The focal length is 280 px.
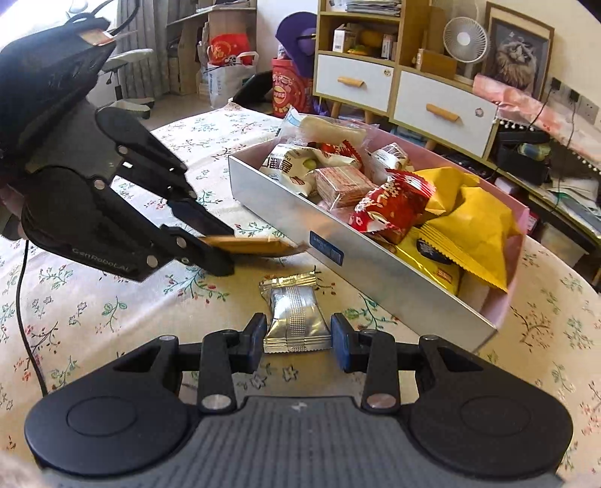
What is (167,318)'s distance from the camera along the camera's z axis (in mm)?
169

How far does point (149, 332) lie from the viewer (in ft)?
0.52

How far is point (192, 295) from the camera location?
0.601 feet

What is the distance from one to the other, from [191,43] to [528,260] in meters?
2.44

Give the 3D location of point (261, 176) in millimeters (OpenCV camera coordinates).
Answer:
(-29, -63, 214)

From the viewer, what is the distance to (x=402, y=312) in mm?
171

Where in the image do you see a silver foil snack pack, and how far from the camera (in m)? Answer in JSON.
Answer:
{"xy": [297, 318], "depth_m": 0.147}

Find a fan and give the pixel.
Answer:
(466,41)

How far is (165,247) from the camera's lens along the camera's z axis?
146mm

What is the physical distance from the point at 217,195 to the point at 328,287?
159 millimetres

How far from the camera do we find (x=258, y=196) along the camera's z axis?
23.3 cm

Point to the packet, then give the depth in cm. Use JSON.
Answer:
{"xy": [248, 244], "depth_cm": 18.4}

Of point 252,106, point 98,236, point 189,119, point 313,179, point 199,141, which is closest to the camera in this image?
point 98,236

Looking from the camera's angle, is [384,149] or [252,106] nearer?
[384,149]

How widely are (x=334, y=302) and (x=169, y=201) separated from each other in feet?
0.47

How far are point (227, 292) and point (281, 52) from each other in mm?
1438

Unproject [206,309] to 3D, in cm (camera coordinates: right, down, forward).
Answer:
(-6.0, 3.6, 17.6)

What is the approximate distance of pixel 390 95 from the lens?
85.7cm

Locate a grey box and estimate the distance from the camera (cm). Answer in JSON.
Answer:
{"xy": [293, 221], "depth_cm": 21.2}

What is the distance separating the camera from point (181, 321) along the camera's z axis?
0.17m

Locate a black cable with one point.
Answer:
(18,304)

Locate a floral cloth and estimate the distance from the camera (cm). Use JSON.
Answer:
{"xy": [93, 318], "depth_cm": 16.4}

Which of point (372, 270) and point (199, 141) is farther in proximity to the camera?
point (199, 141)
